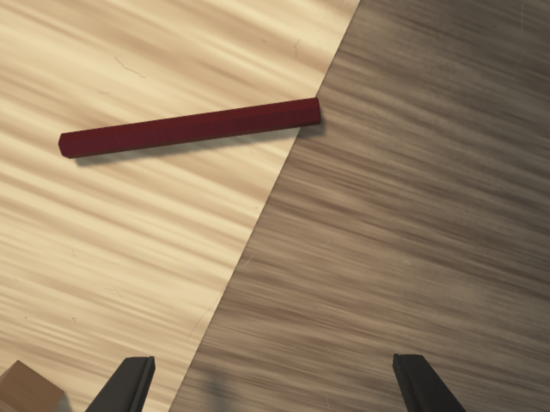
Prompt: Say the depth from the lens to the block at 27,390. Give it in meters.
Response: I'd say 0.186 meters.

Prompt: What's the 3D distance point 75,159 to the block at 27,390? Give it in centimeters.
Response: Close to 9.8 centimeters.

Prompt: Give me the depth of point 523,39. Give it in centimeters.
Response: I'd estimate 14.2 centimeters.

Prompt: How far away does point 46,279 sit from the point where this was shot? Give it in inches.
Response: The camera is 7.0 inches from point 46,279.

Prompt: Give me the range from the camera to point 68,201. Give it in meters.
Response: That's 0.164 meters.

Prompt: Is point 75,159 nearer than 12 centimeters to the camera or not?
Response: Nope

